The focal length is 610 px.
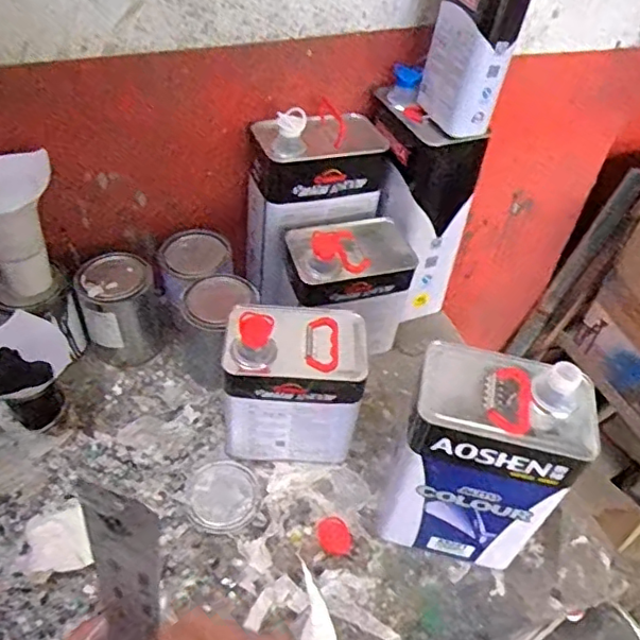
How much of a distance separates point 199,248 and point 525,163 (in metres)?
0.517

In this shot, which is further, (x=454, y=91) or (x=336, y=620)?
(x=454, y=91)

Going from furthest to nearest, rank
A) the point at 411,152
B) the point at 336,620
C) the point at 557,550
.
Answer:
1. the point at 411,152
2. the point at 557,550
3. the point at 336,620

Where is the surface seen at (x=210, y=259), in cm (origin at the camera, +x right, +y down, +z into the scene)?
(-16.3, -9.0, 91.1)

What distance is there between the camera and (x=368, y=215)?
2.961ft

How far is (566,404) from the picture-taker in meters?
0.598

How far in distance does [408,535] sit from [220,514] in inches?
8.97

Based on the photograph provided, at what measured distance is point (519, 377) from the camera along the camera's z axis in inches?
24.14

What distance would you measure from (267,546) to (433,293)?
0.485 metres

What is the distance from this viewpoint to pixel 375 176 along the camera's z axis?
0.868 metres

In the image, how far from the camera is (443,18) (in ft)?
2.495

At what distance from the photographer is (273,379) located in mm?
681

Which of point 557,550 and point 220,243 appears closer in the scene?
point 557,550

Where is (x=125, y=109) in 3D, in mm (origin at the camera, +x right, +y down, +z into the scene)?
(-251, -271, 784)

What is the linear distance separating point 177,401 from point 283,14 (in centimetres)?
53.7

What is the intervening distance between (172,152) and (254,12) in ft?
0.755

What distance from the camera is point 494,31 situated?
0.701m

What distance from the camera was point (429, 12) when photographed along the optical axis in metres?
0.829

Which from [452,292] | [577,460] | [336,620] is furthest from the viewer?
[452,292]

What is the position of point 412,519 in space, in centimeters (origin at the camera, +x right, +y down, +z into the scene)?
(10.8, 23.3, 72.4)

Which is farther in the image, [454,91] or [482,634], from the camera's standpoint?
[454,91]

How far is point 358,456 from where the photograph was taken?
84.8 centimetres

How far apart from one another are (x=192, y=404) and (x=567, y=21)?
2.310 ft
